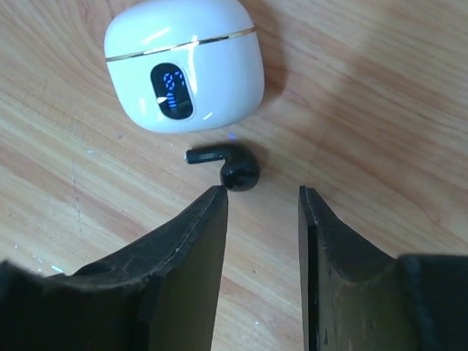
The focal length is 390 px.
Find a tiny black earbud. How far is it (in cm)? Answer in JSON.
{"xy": [241, 171], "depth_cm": 14.6}
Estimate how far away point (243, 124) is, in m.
0.148
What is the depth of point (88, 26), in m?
0.151
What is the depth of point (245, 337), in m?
0.192
